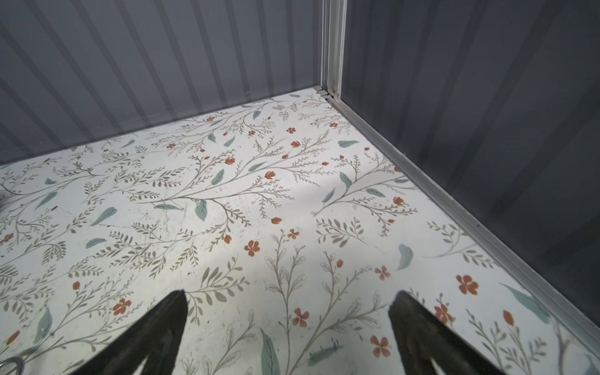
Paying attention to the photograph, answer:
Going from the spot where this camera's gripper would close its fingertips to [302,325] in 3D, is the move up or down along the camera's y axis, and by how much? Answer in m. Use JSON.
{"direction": "down", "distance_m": 0.060}

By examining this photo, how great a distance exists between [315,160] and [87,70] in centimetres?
43.2

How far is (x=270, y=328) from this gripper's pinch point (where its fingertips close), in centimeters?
10.3

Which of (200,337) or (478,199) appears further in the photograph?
(478,199)

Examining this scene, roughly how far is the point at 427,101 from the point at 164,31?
44.5 centimetres

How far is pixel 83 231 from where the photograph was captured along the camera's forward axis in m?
0.262

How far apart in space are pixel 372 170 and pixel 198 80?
0.385m

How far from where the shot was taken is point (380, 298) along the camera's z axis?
18.1 cm

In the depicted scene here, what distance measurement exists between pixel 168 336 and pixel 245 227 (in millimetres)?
164

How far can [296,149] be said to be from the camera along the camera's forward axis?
1.092ft

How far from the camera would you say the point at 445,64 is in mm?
249

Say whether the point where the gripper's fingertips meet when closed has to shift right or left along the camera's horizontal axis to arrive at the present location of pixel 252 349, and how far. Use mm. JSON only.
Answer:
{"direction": "left", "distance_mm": 28}

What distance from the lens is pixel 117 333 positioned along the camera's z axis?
182 mm

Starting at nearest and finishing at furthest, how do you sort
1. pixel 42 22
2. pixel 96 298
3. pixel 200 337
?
pixel 200 337 < pixel 96 298 < pixel 42 22

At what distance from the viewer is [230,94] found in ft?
1.563

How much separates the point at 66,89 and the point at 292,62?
43.2cm

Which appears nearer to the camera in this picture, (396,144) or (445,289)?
(445,289)

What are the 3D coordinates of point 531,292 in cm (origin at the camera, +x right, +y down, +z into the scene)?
(20.2, 8.5, 17.5)

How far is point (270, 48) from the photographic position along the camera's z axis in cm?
44.4

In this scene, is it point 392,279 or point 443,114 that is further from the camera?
point 443,114

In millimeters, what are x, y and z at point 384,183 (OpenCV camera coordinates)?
(121, 1, 268)

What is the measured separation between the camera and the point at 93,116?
418 millimetres

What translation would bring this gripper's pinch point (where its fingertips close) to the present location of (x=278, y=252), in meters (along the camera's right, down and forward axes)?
(-0.011, 0.017, 0.125)

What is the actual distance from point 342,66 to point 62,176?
1.821ft

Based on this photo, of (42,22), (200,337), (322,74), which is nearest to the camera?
(200,337)

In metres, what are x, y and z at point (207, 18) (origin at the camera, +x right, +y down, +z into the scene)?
(-0.148, -0.279, 0.380)

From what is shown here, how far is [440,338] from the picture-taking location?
0.223 ft
